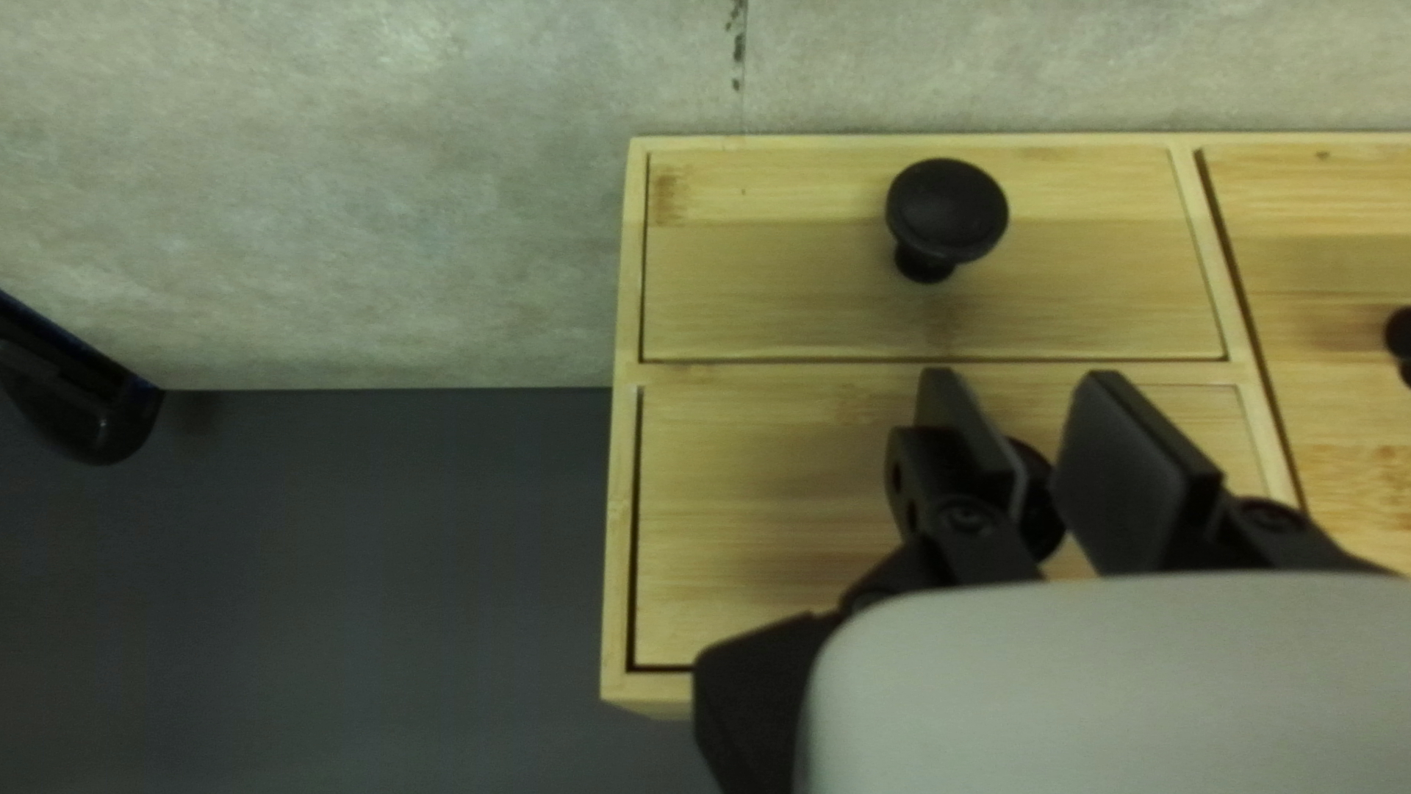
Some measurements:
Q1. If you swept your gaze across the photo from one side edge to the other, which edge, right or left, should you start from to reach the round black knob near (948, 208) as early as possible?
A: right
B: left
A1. A

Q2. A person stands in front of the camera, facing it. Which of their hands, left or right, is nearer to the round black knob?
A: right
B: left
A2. B

